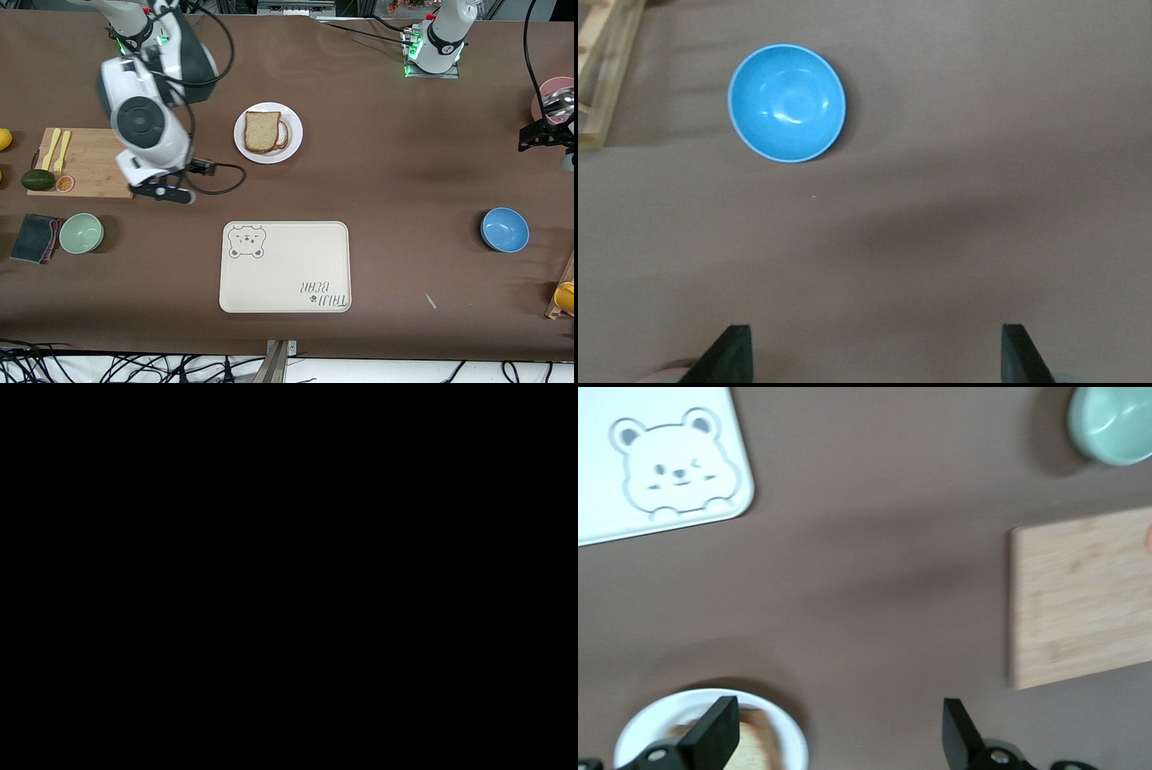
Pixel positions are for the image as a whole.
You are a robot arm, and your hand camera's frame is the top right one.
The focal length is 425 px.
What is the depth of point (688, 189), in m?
0.56
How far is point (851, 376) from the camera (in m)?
0.62
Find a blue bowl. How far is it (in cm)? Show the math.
Pixel: (786, 102)
Opposite edges: (786, 43), (786, 161)
Size in pixels = 161 - 43 = 118 px
Real size ~ 13.6 cm
Distance from the camera = focal length * real size / size in pixels = 425 * 13.6 / 118 = 49.0 cm
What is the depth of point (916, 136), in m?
0.54
